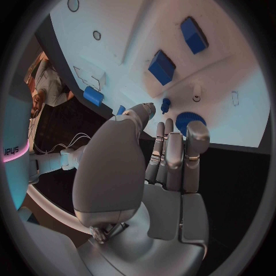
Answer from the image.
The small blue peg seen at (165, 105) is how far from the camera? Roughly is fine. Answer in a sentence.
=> That's 12 cm.
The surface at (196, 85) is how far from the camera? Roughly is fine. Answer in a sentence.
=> That's 7 cm.
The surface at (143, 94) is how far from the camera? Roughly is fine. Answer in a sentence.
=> That's 14 cm.
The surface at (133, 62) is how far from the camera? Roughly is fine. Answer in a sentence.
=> That's 8 cm.
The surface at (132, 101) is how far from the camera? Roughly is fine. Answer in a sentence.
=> That's 18 cm.
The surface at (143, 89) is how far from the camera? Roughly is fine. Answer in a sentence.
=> That's 12 cm.
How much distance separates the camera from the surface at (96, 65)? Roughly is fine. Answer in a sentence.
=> The camera is 11 cm from the surface at (96, 65).
